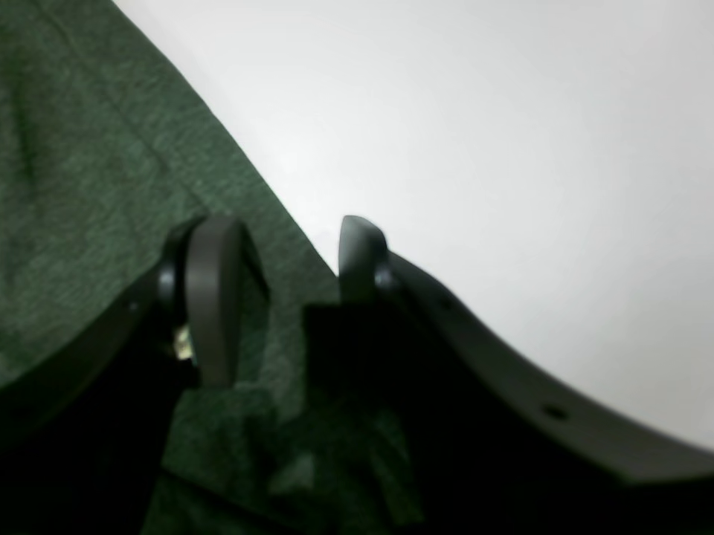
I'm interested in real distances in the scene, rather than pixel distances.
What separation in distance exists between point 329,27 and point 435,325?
96 millimetres

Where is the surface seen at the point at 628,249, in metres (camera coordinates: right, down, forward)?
(0.078, -0.005, 0.127)

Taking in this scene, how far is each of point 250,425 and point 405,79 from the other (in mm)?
107

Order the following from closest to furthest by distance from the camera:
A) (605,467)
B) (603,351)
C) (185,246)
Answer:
(605,467) < (185,246) < (603,351)

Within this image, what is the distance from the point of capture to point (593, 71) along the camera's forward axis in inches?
5.07

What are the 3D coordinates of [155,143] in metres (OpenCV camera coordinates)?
(-0.056, -0.035, 0.108)

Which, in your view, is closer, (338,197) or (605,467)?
(605,467)

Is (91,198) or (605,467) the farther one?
(91,198)

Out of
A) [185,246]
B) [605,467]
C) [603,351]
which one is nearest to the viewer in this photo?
[605,467]

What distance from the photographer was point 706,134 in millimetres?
131

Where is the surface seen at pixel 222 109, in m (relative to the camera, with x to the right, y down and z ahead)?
(-0.040, -0.047, 0.116)

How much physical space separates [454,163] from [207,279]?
79 millimetres

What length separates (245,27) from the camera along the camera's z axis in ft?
0.390

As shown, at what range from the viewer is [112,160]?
0.107 m

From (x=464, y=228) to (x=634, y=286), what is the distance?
5.2 cm

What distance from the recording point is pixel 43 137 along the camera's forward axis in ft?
0.349

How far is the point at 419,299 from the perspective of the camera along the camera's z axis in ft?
0.274

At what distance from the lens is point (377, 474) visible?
0.104m

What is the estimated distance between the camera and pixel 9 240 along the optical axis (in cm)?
10.2

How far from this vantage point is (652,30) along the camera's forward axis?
0.131m

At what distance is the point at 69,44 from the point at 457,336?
0.426 ft

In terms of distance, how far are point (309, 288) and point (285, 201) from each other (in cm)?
2.6
